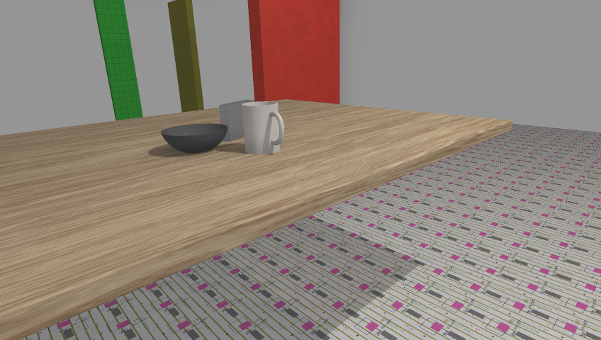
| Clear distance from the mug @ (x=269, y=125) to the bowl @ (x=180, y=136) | 4.1 centimetres |
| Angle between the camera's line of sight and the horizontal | 17° |
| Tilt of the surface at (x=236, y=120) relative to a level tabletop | 90° |
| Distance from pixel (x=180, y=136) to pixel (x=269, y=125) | 17.9 centimetres |
